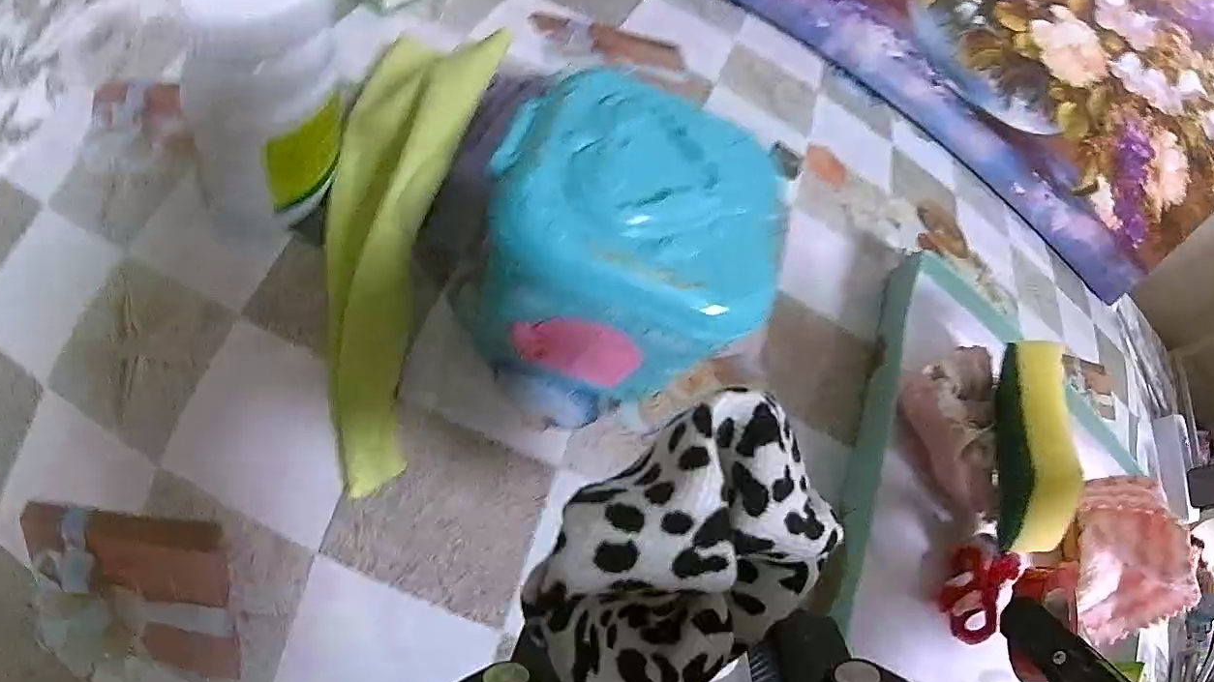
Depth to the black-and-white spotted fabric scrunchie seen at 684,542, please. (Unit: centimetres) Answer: 7.9
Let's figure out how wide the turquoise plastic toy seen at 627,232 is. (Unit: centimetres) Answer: 8.1
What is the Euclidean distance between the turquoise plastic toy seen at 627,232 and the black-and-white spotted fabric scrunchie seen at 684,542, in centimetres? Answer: 9.1
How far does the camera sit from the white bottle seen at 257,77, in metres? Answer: 0.118
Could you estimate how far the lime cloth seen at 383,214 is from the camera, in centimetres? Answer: 16.3
